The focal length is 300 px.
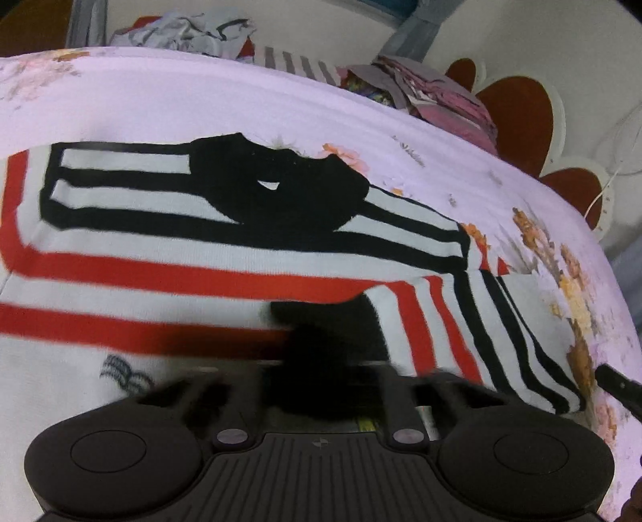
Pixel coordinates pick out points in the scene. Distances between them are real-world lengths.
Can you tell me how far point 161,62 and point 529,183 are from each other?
78.3 cm

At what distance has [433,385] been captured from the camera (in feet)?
0.280

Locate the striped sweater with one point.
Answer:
(201, 257)

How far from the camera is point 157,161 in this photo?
19.3cm

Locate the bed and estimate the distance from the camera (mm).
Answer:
(169, 100), 241 mm

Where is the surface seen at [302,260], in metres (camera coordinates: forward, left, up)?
(0.197, 0.013, 0.012)

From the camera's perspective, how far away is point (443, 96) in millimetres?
863

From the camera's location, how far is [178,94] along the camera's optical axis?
25.3 centimetres

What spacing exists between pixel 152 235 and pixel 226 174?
0.078 metres

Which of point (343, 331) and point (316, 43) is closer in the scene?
point (343, 331)

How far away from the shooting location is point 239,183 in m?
0.211

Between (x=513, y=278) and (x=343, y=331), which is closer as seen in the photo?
(x=343, y=331)

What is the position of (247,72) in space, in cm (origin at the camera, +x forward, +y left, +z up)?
(33.6, 10.3, 28.4)

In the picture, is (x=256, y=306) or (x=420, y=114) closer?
(x=256, y=306)

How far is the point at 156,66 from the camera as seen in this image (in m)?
0.271

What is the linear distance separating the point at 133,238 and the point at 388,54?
6.221 ft

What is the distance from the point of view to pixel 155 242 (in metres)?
0.161

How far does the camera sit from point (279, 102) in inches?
12.32

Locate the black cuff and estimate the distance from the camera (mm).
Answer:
(329, 321), 175 mm

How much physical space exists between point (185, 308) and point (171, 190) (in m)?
0.090
